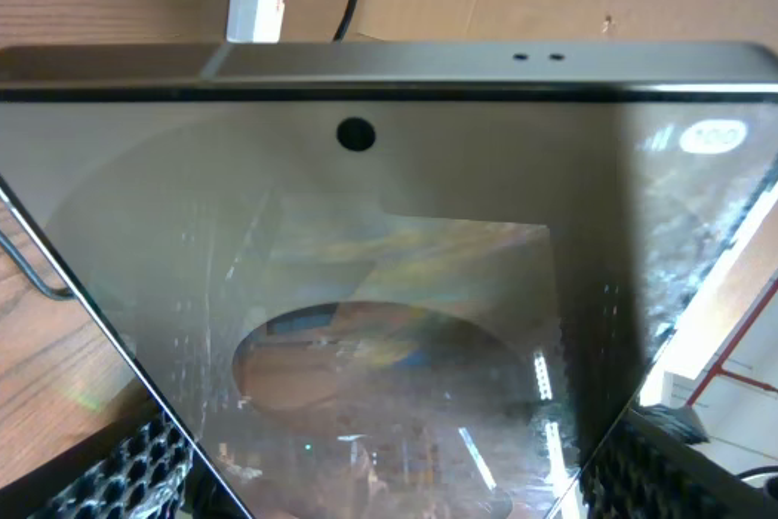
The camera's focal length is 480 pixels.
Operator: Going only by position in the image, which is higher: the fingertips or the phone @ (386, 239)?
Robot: The phone @ (386, 239)
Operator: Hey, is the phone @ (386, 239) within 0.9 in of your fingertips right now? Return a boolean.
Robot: False
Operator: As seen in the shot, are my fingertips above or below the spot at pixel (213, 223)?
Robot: Below
